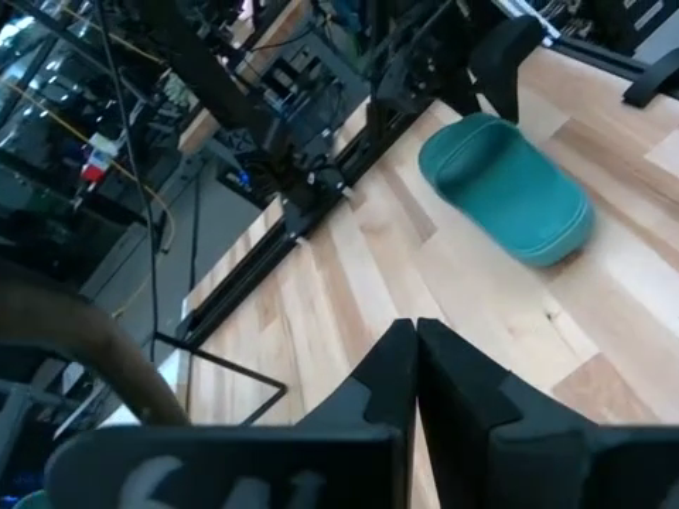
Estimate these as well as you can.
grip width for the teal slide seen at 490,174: 8.8 centimetres.
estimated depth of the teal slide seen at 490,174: 46.2 centimetres.
